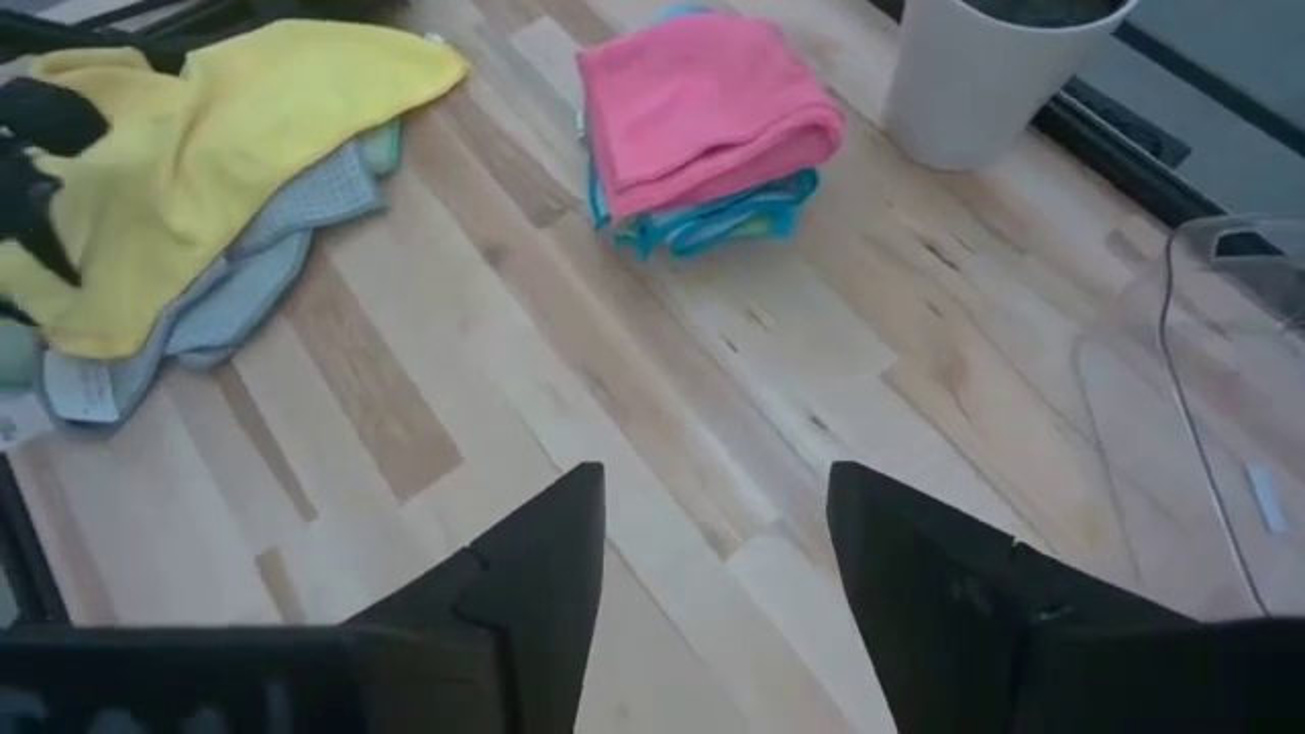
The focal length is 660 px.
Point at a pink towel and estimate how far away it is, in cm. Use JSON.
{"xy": [714, 111], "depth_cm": 42.5}
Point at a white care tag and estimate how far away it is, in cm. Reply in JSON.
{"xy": [78, 386], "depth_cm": 41.5}
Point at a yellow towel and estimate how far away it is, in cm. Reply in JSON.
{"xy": [219, 129], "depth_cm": 46.8}
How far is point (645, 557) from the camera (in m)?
0.39
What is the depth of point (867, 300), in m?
0.45
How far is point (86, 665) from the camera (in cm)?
3.5
